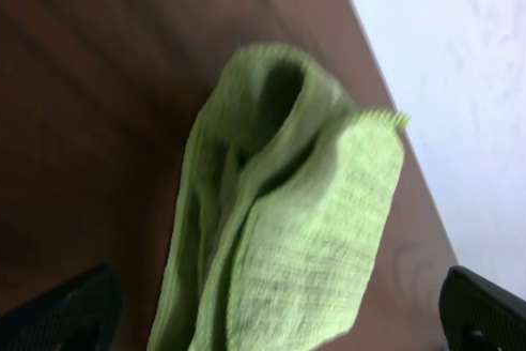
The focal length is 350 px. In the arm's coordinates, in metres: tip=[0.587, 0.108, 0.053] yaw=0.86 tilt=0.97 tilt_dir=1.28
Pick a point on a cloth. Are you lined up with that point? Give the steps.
Cloth: at (328, 140)
Going straight down, the gripper lands at: (220, 263)
Offset right in the image ≈ 0.035 m
Offset up in the image ≈ 0.037 m
Image right, in the arm's axes = (cos(yaw), sin(yaw)) = (cos(0.86), sin(0.86)) = (0.652, 0.758)
Image up, in the arm's axes = (-sin(yaw), cos(yaw)) = (-0.758, 0.652)
Move = offset right * image right + offset up * image up = 0.035 * (0.652, 0.758) + 0.037 * (-0.758, 0.652) = (-0.005, 0.051) m
Goal = tip + move = (0.587, 0.108) + (-0.005, 0.051) = (0.582, 0.159) m
Length of the move = sqrt((-0.005)^2 + 0.051^2) = 0.051 m
Lined up (within 0.02 m)? 0.051 >= 0.02, so no
